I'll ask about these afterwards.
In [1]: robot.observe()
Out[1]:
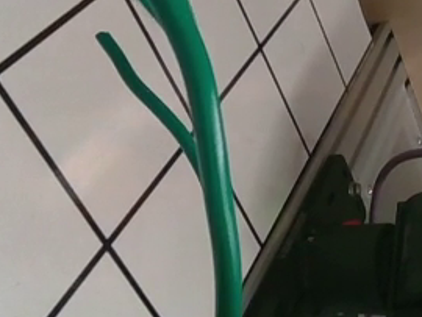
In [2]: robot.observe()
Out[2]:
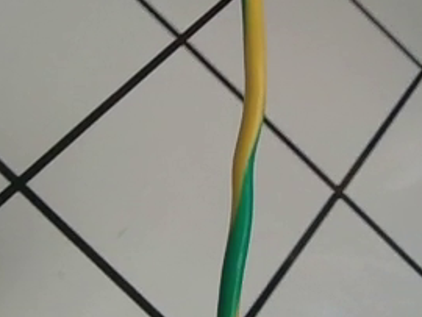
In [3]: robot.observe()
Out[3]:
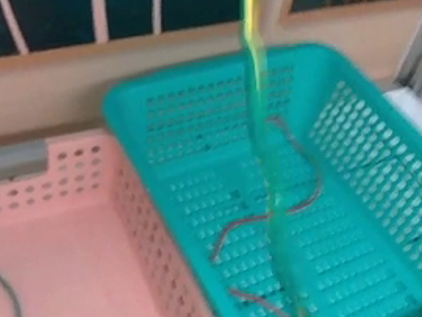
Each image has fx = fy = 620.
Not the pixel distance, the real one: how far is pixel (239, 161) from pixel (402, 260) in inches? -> 7.4 inches.
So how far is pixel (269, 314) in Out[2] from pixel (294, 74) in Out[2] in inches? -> 4.6 inches.
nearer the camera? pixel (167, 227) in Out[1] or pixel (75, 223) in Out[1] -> Pixel (75, 223) in Out[1].
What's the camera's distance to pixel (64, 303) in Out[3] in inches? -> 20.0 inches.
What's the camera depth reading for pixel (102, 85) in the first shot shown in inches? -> 12.5 inches.
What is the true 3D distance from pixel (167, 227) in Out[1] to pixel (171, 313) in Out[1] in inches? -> 1.8 inches.
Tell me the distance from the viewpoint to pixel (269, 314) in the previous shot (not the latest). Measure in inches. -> 9.9 inches.
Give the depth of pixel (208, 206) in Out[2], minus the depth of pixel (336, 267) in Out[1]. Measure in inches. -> -6.3 inches.
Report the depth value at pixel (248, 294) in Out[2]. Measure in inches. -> 9.9 inches.
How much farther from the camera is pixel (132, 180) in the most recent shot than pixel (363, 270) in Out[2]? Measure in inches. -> 9.8 inches.
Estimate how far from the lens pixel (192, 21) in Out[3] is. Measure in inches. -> 23.7 inches.
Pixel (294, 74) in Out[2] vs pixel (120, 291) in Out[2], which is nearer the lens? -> Pixel (120, 291) in Out[2].
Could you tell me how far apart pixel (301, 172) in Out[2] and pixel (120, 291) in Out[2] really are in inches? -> 3.9 inches.
